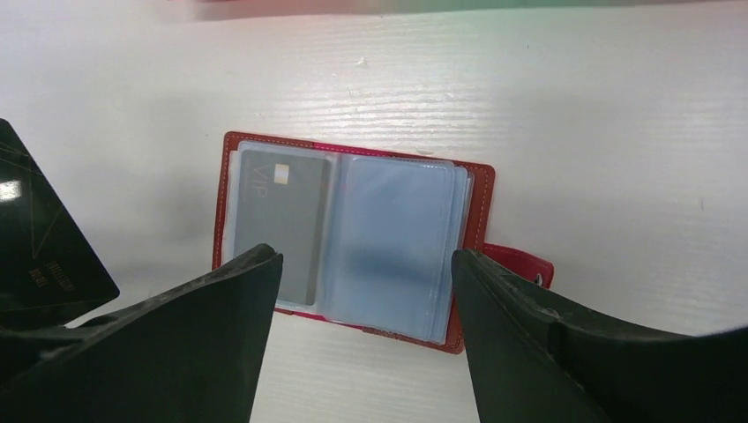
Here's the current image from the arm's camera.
left or right: gripper position relative to the black card near (56,281) in the image?
right
Which side should the gripper move toward to increase its distance from the grey credit card near (284,180)?
right
in the photo, does the black card near (56,281) have to go down or up to get to the grey credit card near (284,180)?
up
Picture the gripper moving 0.032 metres forward the way it points: would its fingertips end up short of the grey credit card near (284,180)? True or false?
true
